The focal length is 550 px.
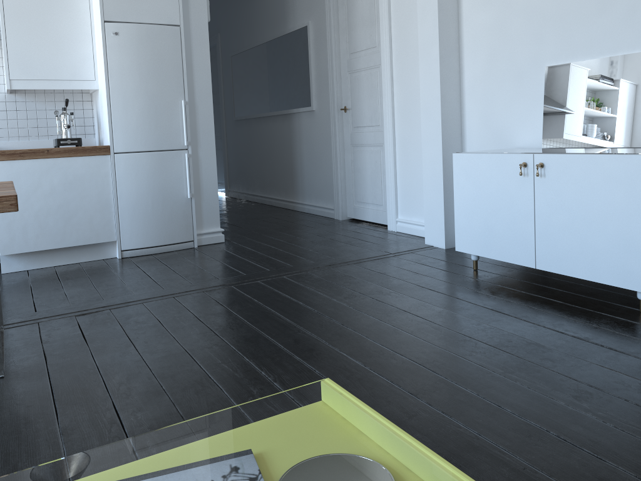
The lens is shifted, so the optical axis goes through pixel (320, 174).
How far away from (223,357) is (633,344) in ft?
5.35

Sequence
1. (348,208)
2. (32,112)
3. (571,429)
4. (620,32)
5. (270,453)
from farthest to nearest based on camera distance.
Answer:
(270,453) → (348,208) → (32,112) → (620,32) → (571,429)

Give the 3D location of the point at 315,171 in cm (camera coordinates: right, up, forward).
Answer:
(-5, 3, 607)

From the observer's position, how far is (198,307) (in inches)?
115

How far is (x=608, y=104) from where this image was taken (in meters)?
3.06

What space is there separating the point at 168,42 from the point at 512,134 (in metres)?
2.70

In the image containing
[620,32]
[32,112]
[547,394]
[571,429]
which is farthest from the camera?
[32,112]

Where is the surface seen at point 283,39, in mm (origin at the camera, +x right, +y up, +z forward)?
(-437, 1590, 6465)

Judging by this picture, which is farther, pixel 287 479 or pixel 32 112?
pixel 287 479

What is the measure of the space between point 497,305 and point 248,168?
540 cm

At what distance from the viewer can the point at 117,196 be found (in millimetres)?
4245

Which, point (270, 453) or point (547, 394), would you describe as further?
point (270, 453)

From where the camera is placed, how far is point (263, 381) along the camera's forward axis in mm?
2000

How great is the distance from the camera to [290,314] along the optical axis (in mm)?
2739

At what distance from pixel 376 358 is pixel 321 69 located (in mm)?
4079

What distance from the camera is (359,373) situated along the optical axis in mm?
2029

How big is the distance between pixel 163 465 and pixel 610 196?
25.4 feet

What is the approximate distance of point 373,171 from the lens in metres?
5.21

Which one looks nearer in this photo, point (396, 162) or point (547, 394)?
point (547, 394)

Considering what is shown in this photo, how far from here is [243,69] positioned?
758 centimetres

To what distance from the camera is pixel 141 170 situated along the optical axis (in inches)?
169

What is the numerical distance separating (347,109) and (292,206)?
1603 millimetres

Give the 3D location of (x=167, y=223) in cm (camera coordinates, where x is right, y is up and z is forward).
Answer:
(-123, -39, 442)
